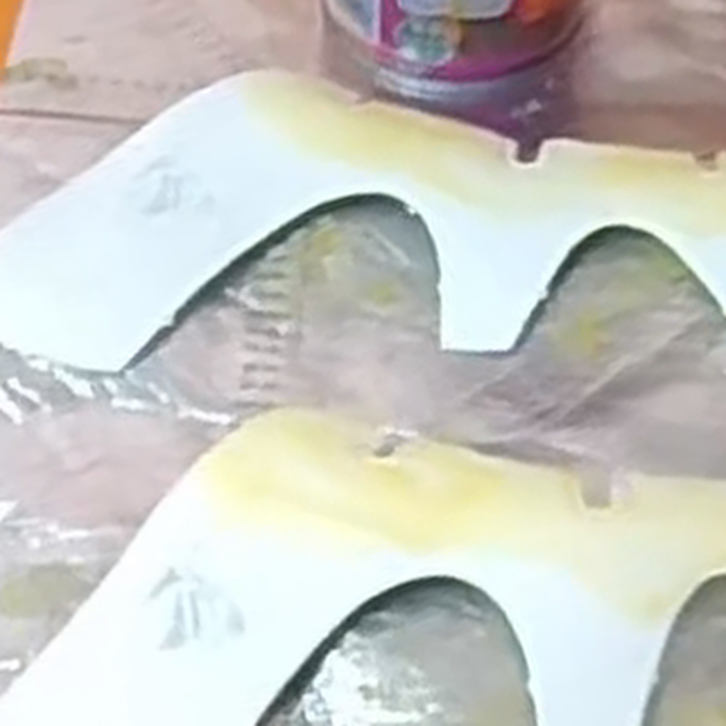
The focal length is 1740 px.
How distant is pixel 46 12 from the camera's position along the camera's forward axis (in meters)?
0.40

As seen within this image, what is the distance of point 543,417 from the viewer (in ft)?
1.11

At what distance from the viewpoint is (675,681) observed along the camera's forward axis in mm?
302

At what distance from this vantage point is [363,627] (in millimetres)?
304

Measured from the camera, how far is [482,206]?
1.164ft

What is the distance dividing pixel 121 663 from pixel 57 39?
0.16m

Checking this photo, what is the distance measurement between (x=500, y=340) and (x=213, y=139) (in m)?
0.07

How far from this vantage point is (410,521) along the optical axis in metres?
0.31

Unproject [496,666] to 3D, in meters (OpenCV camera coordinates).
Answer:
(0.023, 0.051, 0.300)

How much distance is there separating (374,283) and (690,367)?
65mm

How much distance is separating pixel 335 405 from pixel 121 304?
0.05m

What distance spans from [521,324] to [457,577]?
64 millimetres

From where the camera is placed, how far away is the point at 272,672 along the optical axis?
29.4 cm

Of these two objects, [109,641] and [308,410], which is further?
[308,410]

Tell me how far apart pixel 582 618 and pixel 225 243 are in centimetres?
10.7

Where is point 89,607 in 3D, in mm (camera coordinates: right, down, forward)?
(-46, 41, 302)

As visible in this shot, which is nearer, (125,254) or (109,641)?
(109,641)

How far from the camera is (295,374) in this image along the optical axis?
1.120 ft

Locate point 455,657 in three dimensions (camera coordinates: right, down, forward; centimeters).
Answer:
(1.6, 5.0, 30.1)

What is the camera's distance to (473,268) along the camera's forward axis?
0.35 meters
